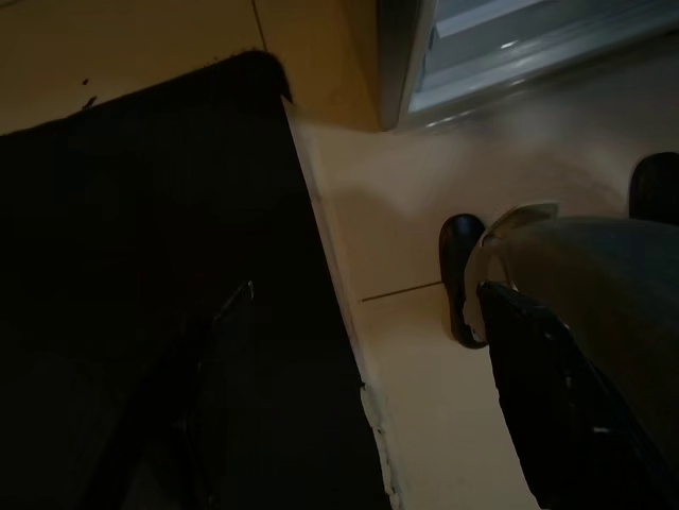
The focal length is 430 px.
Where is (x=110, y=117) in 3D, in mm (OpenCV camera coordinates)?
(-341, -203, 627)

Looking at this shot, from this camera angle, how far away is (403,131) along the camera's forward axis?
22.84 inches

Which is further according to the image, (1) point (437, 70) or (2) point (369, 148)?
(2) point (369, 148)

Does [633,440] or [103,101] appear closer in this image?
[633,440]

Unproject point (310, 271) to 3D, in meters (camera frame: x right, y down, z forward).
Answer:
(-0.048, 0.022, 0.621)

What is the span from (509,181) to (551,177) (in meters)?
0.054

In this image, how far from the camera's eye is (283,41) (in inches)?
23.08

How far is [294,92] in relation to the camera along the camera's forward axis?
1.942 feet

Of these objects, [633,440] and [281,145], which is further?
[281,145]

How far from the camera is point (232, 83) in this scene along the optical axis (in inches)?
23.52

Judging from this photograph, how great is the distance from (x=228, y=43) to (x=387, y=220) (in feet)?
1.088

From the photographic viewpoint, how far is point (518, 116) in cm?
55.6

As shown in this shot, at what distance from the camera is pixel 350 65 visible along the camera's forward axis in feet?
1.899

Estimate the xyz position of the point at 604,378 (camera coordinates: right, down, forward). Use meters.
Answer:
(0.043, 0.020, 0.072)

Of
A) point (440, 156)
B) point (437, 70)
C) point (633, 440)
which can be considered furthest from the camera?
point (440, 156)

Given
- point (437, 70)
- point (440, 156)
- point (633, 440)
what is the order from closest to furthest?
point (633, 440) < point (437, 70) < point (440, 156)

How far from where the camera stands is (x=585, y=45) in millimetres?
493

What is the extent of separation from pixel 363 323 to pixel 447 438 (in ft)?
0.700

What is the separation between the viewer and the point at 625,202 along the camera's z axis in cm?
57.1

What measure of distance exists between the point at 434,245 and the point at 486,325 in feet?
1.641

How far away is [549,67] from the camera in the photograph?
524 mm

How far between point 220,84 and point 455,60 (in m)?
0.330

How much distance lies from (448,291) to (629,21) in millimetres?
375
